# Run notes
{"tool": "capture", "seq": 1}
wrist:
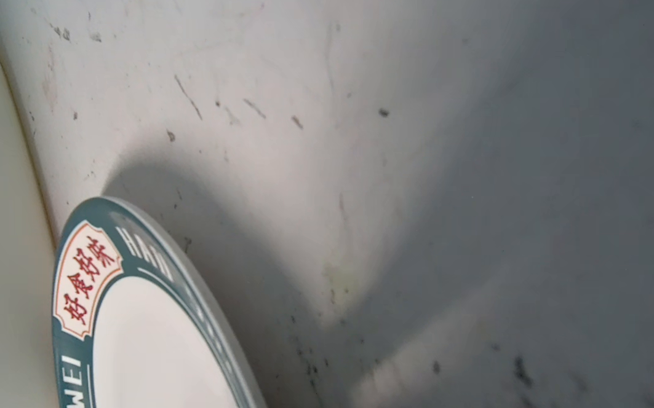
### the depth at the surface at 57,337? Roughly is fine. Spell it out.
nineteen centimetres

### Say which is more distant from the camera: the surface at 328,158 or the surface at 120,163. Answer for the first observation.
the surface at 120,163

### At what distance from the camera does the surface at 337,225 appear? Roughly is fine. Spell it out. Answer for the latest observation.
nine centimetres

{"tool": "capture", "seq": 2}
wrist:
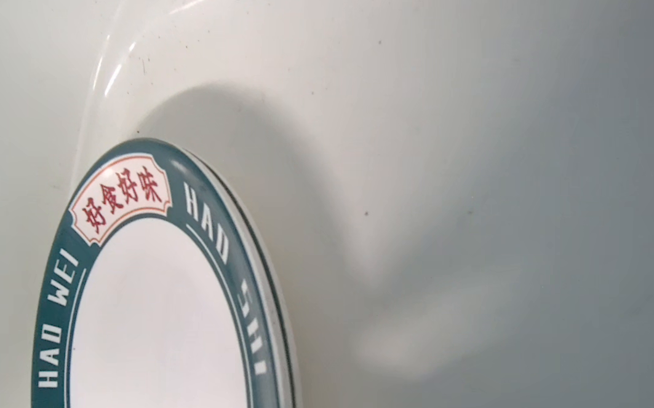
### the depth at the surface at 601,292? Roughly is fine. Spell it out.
eight centimetres

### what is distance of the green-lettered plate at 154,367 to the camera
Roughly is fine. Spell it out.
fifteen centimetres

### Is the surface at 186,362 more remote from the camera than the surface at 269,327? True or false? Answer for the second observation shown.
true

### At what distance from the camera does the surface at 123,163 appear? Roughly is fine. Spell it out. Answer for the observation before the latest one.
sixteen centimetres

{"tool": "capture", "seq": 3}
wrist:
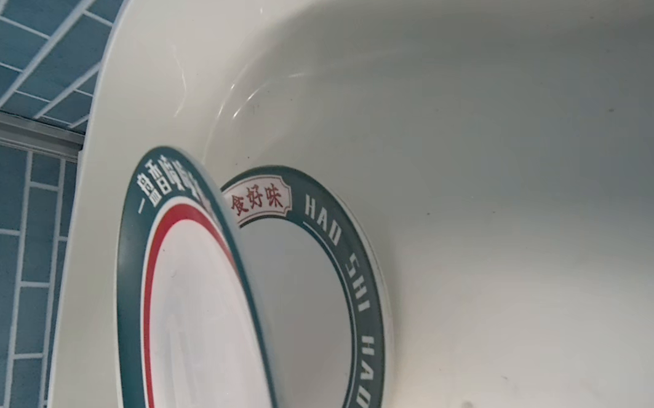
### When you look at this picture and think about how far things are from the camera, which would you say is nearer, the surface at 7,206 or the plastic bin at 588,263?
the plastic bin at 588,263

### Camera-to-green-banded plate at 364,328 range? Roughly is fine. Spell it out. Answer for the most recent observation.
nineteen centimetres

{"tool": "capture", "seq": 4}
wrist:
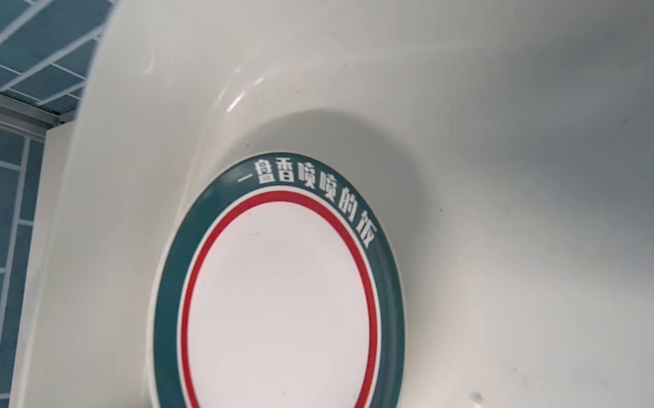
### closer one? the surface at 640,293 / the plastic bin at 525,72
the surface at 640,293

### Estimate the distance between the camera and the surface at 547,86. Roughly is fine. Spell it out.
eighteen centimetres

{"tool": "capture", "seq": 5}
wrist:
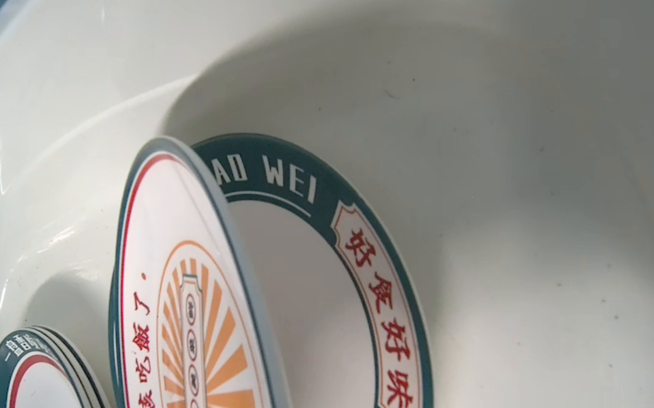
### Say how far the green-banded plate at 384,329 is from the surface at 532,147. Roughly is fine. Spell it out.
seven centimetres

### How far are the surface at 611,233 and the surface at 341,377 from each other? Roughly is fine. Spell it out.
nine centimetres

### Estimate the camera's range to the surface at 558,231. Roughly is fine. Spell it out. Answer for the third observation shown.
fifteen centimetres

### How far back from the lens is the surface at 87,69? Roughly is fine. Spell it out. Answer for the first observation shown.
eighteen centimetres

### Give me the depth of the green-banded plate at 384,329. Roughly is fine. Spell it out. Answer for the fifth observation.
fourteen centimetres

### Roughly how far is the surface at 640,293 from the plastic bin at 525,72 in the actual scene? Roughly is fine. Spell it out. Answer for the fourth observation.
nine centimetres

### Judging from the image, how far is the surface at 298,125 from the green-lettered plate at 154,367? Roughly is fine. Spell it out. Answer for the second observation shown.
ten centimetres

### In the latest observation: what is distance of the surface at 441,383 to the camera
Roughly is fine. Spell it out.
fourteen centimetres

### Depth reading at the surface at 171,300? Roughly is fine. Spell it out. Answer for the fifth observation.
seventeen centimetres

